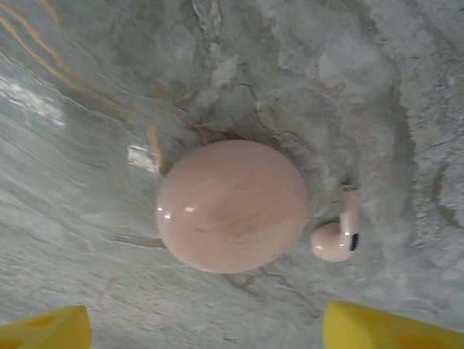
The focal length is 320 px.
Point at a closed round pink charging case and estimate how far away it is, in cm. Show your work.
Position in the image: (232, 206)
Edge pixels: (155, 213), (307, 199)
Span in pixels = √((307 - 155)² + (213 - 199)²) = 153 px
Real span ≈ 4.8 cm
Distance = focal length × real span / span in pixels = 320 × 4.8 / 153 = 10.0 cm
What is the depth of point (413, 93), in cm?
9.6
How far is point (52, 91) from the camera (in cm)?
8.9
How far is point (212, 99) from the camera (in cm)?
9.4
